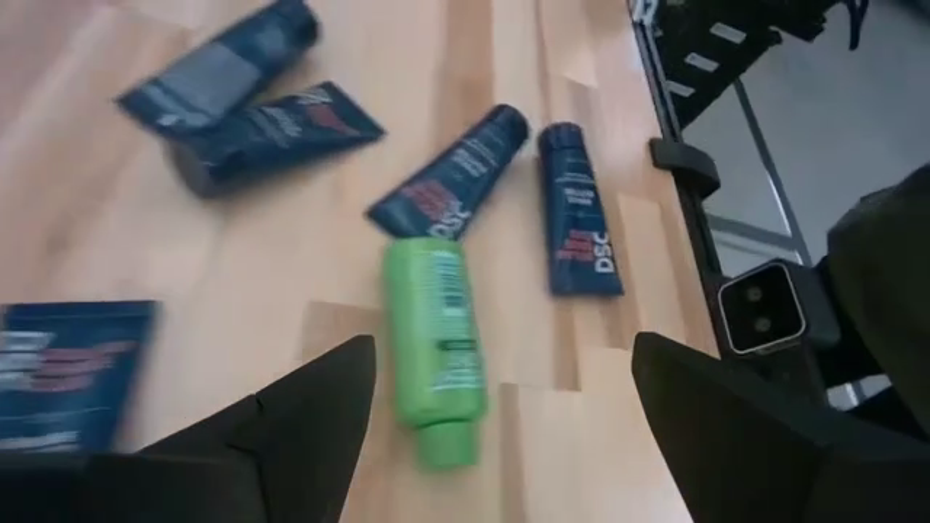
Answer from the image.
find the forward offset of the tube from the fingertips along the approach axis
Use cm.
15.2
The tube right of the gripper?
no
